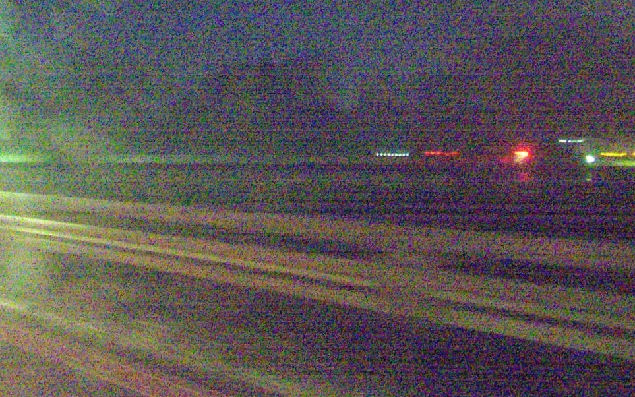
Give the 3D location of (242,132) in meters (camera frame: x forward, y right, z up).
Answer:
(77.66, -8.91, 7.70)

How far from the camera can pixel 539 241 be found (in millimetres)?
8023

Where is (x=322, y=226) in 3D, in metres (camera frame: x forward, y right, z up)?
(12.96, 0.09, -0.52)

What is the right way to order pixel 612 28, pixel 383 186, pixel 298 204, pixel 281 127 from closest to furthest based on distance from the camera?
pixel 612 28 → pixel 298 204 → pixel 383 186 → pixel 281 127

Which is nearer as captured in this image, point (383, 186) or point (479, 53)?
point (479, 53)

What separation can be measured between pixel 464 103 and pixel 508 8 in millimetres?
1293

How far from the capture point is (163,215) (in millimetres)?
14579

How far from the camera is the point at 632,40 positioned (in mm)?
6994

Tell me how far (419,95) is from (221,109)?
228 feet

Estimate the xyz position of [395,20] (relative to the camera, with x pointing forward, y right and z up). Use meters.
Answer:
(8.23, 1.00, 2.20)

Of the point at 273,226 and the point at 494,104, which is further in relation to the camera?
the point at 273,226

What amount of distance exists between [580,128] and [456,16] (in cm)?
238

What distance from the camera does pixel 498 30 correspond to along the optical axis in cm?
750

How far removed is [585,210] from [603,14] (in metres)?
2.29

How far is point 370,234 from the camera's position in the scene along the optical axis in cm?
1192

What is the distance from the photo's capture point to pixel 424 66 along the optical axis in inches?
370

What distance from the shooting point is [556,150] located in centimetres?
815

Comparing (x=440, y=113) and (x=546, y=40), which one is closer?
(x=546, y=40)

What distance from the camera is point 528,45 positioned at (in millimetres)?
7515

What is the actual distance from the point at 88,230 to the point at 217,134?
66411 millimetres

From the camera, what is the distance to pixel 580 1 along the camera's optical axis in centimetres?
736

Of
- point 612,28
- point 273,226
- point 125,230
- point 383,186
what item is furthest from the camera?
point 383,186

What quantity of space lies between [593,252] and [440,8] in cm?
348
